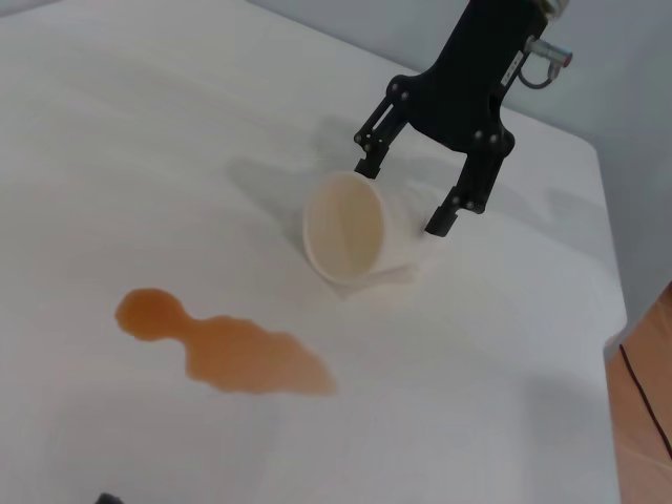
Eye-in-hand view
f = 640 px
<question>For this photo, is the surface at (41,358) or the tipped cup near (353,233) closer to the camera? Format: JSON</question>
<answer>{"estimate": "surface at (41,358)"}</answer>
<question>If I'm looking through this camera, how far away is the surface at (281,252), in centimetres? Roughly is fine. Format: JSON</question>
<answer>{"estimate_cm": 43}</answer>
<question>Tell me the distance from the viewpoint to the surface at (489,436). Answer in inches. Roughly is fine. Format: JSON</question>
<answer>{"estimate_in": 14}</answer>
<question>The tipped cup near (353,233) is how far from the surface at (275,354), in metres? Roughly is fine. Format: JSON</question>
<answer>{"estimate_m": 0.12}</answer>
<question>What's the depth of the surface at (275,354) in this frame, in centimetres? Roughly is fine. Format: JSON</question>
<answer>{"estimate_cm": 36}</answer>
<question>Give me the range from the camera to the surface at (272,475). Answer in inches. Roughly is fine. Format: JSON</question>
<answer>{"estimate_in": 12}</answer>
